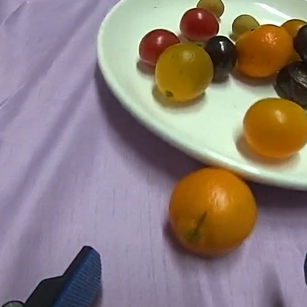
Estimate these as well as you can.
**Which is nearer to the camera, would you say: pixel 252,32 or pixel 62,216? Use a full sentence.**
In this photo, of pixel 252,32 and pixel 62,216, the one closer to the camera is pixel 62,216.

**How far off is pixel 19,126 from pixel 113,166? Use a full sentence.**
Measured in 3D, the distance from pixel 113,166 to pixel 19,126 is 2.9 inches.

**Is pixel 212,93 in excess of 3 inches from the lens? (yes/no)**
Yes

**Is pixel 113,166 nearer the camera than pixel 185,284 is? (yes/no)**
No

**Distance of pixel 179,279 relative to pixel 212,93? Use a full sentence.**
The vector from pixel 212,93 to pixel 179,279 has a length of 5.0 inches.

**Work out how much farther pixel 19,126 lies from the camera than pixel 179,279 does. Answer in a sentence.**
The distance from the camera to pixel 19,126 minus the distance to pixel 179,279 comes out to 2.1 inches.

**If you stretched a string from pixel 185,284 straight to pixel 62,216, how long would it be? Tell me briefly.**
Going straight from pixel 185,284 to pixel 62,216 covers 2.8 inches.

